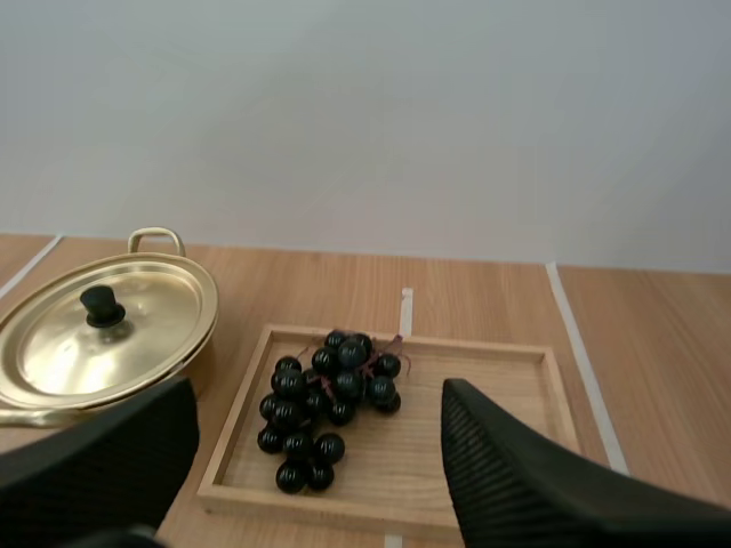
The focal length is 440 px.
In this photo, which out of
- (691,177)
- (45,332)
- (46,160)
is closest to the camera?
(45,332)

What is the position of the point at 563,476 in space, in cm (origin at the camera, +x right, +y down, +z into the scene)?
(2.9, 3.0, 6.5)

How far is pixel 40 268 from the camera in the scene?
514mm

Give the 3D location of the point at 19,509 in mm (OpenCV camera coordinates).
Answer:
(-48, 32, 61)

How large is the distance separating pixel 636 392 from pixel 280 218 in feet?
1.29

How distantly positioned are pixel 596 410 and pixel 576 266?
19.6 cm

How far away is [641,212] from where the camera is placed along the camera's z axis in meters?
0.46

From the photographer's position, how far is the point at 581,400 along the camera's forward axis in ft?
1.22

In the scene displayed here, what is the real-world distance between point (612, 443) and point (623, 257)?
9.35 inches

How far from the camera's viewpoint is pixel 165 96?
42.8 centimetres

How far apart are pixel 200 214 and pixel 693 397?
0.53 meters

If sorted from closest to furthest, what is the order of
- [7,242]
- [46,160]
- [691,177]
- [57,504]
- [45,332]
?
[57,504], [45,332], [691,177], [46,160], [7,242]

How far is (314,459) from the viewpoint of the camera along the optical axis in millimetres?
298

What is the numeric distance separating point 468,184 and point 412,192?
0.06m

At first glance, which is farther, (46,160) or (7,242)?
(7,242)

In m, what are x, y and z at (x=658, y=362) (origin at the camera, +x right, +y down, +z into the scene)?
(0.264, 0.077, 0.399)

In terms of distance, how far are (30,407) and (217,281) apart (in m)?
0.23

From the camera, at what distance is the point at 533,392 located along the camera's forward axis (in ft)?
1.20

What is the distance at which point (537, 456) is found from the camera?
7.3 cm

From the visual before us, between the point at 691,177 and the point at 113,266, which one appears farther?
the point at 691,177

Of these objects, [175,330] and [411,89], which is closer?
[175,330]

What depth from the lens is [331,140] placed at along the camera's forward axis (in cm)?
44.1

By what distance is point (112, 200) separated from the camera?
51.8 cm
